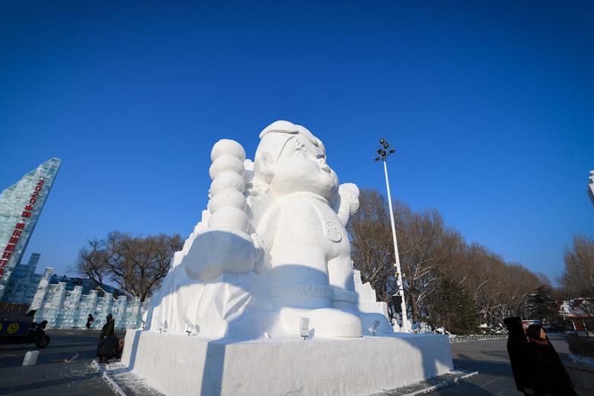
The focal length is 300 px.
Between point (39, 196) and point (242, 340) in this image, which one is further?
point (39, 196)

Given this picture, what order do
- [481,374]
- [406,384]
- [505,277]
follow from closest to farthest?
[406,384]
[481,374]
[505,277]

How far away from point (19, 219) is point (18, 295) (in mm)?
4422

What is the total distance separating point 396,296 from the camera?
14.4 m

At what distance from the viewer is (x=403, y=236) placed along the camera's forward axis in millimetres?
19651

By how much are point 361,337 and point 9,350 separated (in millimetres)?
11105

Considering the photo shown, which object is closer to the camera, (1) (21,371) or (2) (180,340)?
(2) (180,340)

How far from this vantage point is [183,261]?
20.6 ft

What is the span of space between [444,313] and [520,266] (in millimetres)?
22506

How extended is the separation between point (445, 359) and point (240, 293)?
16.6 ft

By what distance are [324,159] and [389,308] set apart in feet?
67.1

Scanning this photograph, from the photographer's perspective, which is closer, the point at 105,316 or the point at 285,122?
the point at 285,122

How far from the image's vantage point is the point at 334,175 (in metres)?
7.34

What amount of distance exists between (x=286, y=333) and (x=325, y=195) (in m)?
3.23

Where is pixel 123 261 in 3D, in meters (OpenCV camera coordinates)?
(-14.76, 5.44, 25.54)

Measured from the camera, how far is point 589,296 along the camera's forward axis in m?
6.10

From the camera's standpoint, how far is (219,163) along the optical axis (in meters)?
6.53

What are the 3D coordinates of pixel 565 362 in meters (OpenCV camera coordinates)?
(5.05, 3.10, 5.73)

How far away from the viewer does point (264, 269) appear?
590 centimetres

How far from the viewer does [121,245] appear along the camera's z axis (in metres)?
25.5

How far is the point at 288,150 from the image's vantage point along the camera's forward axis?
7.30 meters

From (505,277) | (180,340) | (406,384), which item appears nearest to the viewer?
(180,340)

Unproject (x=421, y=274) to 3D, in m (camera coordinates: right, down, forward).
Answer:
(7.72, 4.72, 18.88)
